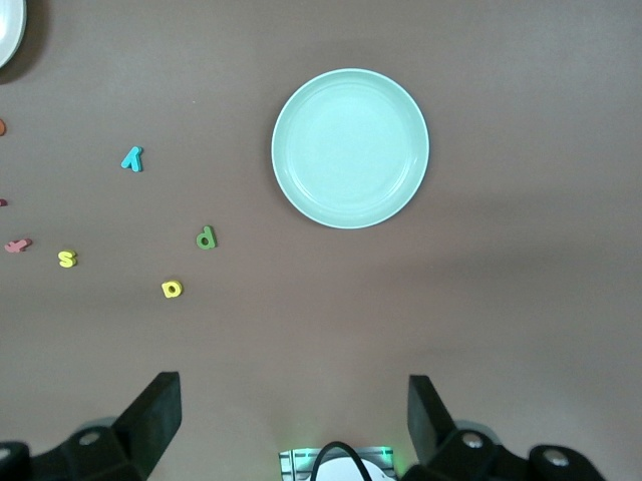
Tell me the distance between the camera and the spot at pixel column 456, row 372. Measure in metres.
Around 0.622 m
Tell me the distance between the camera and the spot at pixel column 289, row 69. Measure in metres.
Around 0.486 m
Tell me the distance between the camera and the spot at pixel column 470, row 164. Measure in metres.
Around 0.521 m
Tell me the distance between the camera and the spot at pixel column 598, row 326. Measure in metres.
Around 0.595 m
